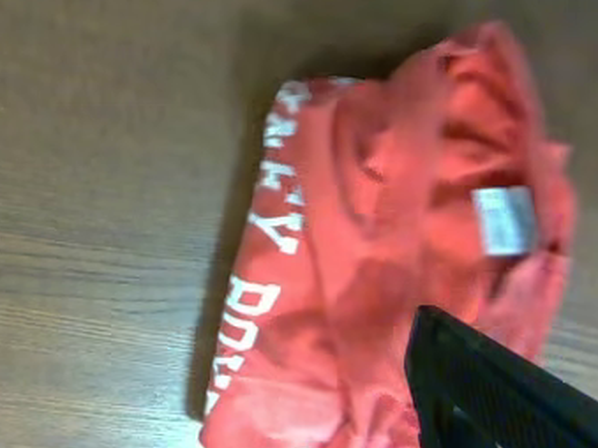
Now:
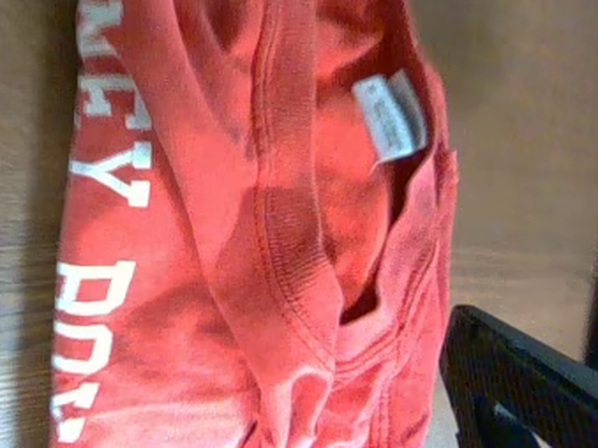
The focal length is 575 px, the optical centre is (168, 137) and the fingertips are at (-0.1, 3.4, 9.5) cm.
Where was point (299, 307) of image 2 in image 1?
[385, 346]
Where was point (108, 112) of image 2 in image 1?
[277, 187]
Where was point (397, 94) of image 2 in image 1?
[515, 203]
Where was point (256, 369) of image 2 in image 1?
[350, 378]
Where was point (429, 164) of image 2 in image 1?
[532, 264]
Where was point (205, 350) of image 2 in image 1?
[318, 356]
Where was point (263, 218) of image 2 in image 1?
[373, 281]
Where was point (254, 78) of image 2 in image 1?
[382, 184]
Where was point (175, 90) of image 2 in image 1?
[320, 186]
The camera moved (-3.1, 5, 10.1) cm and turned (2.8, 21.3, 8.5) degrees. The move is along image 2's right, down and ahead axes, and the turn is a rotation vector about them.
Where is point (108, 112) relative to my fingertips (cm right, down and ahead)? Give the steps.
Match in image 1: (277, 187)
Lens distortion: small
With the camera's turn undone = (277, 187) rotated by (-2.8, -21.3, -8.5) degrees = (70, 215)
Parallax in y = 215 − 112 = 103 px
Pixels from centre = 215 − 137 = 78 px
Depth = (focal length × move down − pixels from centre × move ahead) / parallax = (575 × 5 − 78 × 10.1) / 103 = (2875 − 787.8) / 103 = 2087.2 / 103 = 20.3 cm
Right of the camera = (x − centre x) × depth / focal length = (108 − 168) × 20.3 / 575 = -2.1 cm
Down from the camera = (y − centre y) × depth / focal length = (112 − 137) × 20.3 / 575 = -0.9 cm
Offset = (right, down, depth) − fingertips = (-2.1, -0.9, 20.3) − (-0.1, 3.4, 9.5) = (-2.0, -4.3, 10.8) cm
Between the fingers? no
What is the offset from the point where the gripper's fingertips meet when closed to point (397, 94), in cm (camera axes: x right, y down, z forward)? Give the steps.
Match in image 1: (515, 203)
Lens distortion: small
With the camera's turn undone = (515, 203) rotated by (-2.8, -21.3, -8.5) degrees = (276, 190)
Parallax in x = 276 − 397 = -121 px
Pixels from centre = 276 − 168 = 108 px
Depth = (focal length × move right − pixels from centre × move ahead) / parallax = (575 × (-3.1) − 108 × 10.1) / (-121) = (-1782.5 − 1090.8) / (-121) = -2873.3 / (-121) = 23.7 cm
Right of the camera = (x − centre x) × depth / focal length = (397 − 168) × 23.7 / 575 = 9.4 cm
Down from the camera = (y − centre y) × depth / focal length = (94 − 137) × 23.7 / 575 = -1.8 cm
Offset = (right, down, depth) − fingertips = (9.4, -1.8, 23.7) − (-0.1, 3.4, 9.5) = (9.5, -5.2, 14.2) cm
Between the fingers? no
